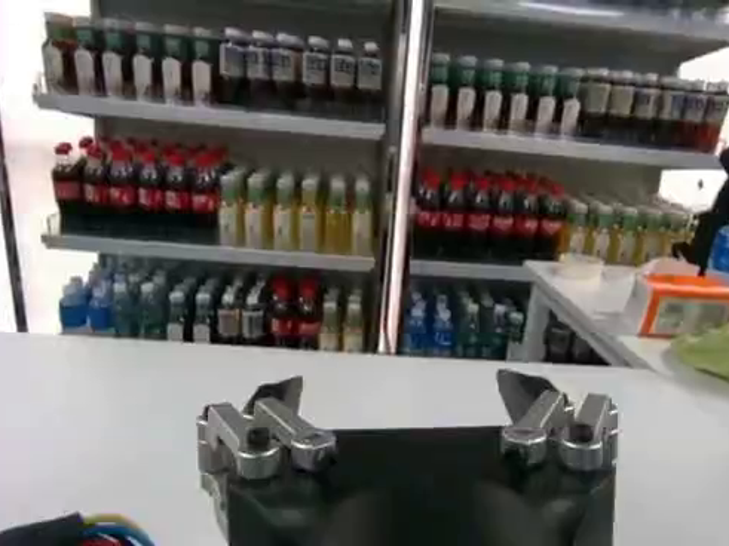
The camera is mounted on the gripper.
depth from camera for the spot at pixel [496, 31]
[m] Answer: about 1.45m
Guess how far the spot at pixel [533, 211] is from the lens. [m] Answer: about 1.36m
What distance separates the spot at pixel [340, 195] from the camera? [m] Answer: about 1.35m
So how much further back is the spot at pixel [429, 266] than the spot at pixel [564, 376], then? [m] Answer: about 0.73m
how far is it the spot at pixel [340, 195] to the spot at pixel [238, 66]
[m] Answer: about 0.42m
